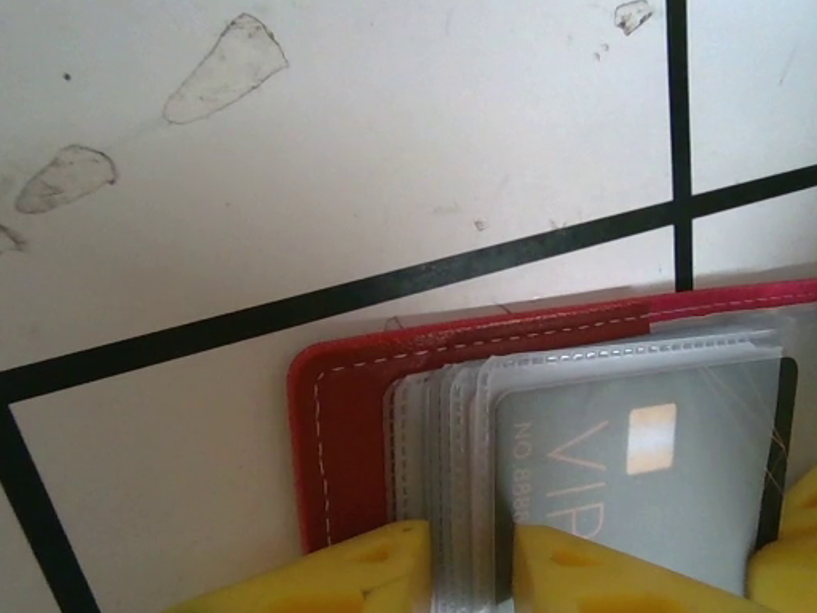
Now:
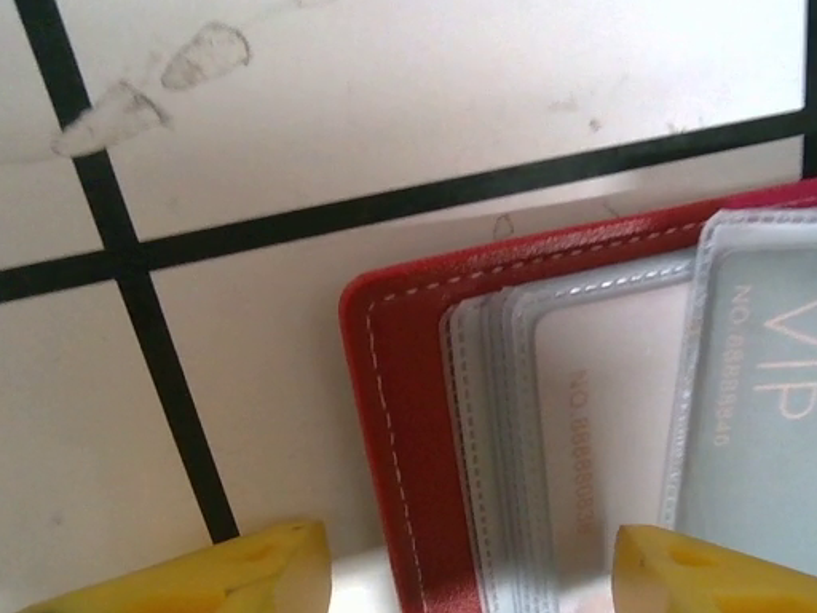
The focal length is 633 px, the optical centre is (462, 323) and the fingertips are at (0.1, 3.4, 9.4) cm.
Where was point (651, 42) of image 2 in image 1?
[530, 145]
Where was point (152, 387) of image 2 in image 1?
[11, 511]
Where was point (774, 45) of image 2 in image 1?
[644, 144]
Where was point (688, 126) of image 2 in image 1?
[568, 222]
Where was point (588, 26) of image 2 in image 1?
[467, 133]
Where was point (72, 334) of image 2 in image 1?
out of view
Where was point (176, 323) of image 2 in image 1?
[41, 453]
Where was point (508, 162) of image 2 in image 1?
[394, 266]
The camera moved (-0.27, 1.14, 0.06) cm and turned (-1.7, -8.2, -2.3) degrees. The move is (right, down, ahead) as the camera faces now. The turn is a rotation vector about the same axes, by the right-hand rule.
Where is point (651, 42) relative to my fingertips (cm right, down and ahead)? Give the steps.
In image 1: (530, 145)
Lens distortion: small
Corrected for the turn = (530, 145) rotated by (1.7, 8.2, 2.3) degrees = (633, 124)
Disparity in y = 124 - 42 = 82 px
Pixels from centre = 124 - 323 = -199 px
Depth = (focal length * move down - pixels from centre * move ahead) / disparity = (633 * 1.14 - (-199) * 0.06) / 82 = (721.62 - (-11.94)) / 82 = 733.56 / 82 = 8.9 cm
Right of the camera = (x - centre x) * depth / focal length = (651 - 462) * 8.9 / 633 = 2.7 cm
Down from the camera = (y - centre y) * depth / focal length = (42 - 323) * 8.9 / 633 = -4.0 cm
From the fingertips = (right, down, depth) - fingertips = (2.7, -4.0, 8.9) - (0.1, 3.4, 9.4) = (2.6, -7.4, -0.5) cm
Between the fingers? no
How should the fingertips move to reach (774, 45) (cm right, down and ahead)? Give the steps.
In image 1: (644, 144)
Lens distortion: small
Corrected for the turn = (644, 144) rotated by (1.7, 8.2, 2.3) degrees = (757, 123)
Disparity in y = 123 - 45 = 78 px
Pixels from centre = 123 - 323 = -200 px
Depth = (focal length * move down - pixels from centre * move ahead) / disparity = (633 * 1.14 - (-200) * 0.06) / 78 = (721.62 - (-12)) / 78 = 733.62 / 78 = 9.4 cm
Right of the camera = (x - centre x) * depth / focal length = (774 - 462) * 9.4 / 633 = 4.6 cm
Down from the camera = (y - centre y) * depth / focal length = (45 - 323) * 9.4 / 633 = -4.1 cm
From the fingertips = (right, down, depth) - fingertips = (4.6, -4.1, 9.4) - (0.1, 3.4, 9.4) = (4.5, -7.5, 0.0) cm
Between the fingers? no
